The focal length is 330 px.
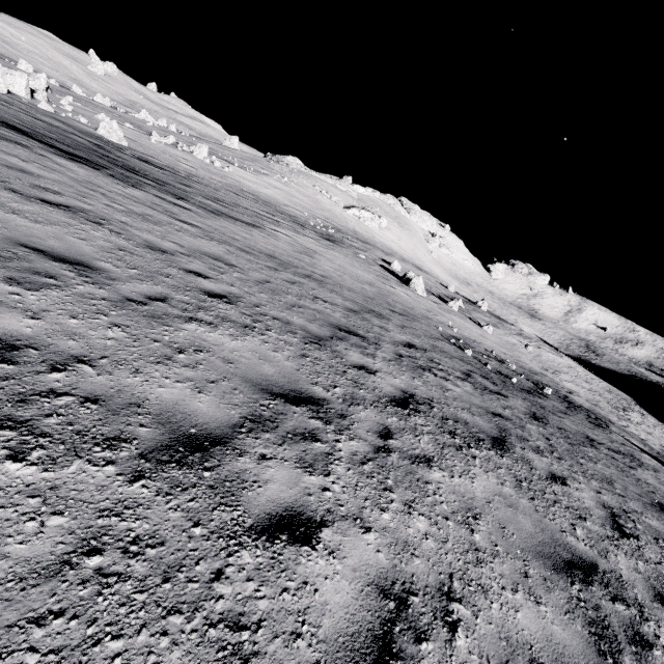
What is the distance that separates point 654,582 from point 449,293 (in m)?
35.8

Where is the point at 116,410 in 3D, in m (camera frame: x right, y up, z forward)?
(-1.97, -0.72, 3.04)

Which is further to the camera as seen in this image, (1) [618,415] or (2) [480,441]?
(1) [618,415]

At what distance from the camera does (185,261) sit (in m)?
7.50

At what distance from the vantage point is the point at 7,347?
310 centimetres

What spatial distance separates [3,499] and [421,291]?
2687 cm

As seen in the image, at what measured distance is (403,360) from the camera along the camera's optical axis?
8453 millimetres

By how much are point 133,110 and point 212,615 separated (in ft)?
333

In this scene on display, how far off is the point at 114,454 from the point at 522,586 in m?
4.12

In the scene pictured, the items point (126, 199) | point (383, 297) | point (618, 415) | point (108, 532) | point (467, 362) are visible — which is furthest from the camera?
point (618, 415)

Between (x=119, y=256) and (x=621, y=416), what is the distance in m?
31.4

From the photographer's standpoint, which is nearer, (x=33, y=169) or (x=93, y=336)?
(x=93, y=336)

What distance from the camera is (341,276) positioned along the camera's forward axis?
54.5 ft

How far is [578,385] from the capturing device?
2642 cm

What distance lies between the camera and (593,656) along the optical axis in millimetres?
3072

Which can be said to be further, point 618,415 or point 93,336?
point 618,415

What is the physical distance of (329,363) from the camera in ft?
20.1

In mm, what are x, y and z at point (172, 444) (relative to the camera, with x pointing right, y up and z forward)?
(-1433, -1013, 2986)

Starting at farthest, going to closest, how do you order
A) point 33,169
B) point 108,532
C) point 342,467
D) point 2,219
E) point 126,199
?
point 126,199 > point 33,169 > point 2,219 > point 342,467 > point 108,532

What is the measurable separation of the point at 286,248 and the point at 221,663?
51.6 feet

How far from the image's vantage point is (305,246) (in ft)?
66.5

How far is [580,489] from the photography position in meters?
6.31

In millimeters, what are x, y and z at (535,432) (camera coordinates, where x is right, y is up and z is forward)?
(5085, -2497, 8281)
